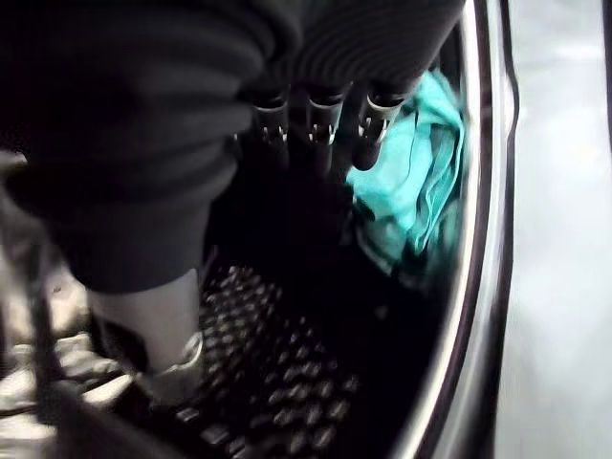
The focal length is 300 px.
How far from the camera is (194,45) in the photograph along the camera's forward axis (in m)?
0.045

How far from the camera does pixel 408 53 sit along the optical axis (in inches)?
2.86

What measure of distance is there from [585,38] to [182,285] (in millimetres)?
234

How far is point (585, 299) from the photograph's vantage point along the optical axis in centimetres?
12.2

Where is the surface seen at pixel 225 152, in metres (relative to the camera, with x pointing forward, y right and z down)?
(0.064, -0.014, -0.019)

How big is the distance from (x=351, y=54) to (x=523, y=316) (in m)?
0.127

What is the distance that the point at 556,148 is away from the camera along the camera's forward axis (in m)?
0.152

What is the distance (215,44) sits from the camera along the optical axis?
0.047 metres

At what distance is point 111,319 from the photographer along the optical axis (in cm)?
6.6

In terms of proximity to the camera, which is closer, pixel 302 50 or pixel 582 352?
pixel 302 50

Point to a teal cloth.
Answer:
[417, 183]

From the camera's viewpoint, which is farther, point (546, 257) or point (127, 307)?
point (546, 257)

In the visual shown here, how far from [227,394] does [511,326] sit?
0.420 ft

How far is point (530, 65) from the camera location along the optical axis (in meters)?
0.164

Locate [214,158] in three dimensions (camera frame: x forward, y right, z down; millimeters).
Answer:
(61, -15, -17)

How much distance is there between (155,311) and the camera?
65 millimetres

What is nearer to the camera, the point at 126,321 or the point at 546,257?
the point at 126,321

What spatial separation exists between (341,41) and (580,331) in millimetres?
140
